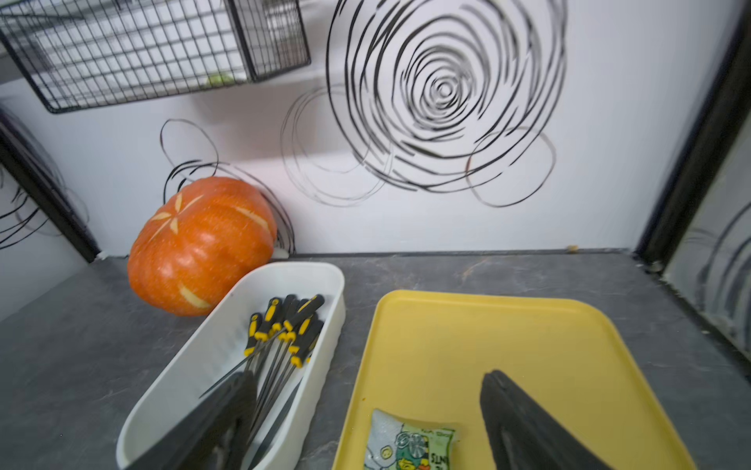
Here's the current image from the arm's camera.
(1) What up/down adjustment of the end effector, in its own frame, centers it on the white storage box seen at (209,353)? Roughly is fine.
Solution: 18 cm down
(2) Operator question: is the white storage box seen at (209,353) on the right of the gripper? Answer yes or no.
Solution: no
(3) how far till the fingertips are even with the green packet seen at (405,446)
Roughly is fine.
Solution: 7 cm
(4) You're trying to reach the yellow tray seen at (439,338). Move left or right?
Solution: right
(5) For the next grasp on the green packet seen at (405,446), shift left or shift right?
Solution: right
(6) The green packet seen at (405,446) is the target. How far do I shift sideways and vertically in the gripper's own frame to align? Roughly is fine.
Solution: 3 cm right, 18 cm down
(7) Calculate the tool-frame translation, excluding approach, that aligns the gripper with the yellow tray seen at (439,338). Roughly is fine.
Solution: 9 cm right, 16 cm down
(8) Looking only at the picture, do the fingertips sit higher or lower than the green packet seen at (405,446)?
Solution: higher
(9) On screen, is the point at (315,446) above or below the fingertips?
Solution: below
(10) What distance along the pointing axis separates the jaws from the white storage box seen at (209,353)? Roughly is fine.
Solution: 17 cm
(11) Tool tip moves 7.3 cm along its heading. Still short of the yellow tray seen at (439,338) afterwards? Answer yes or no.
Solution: yes
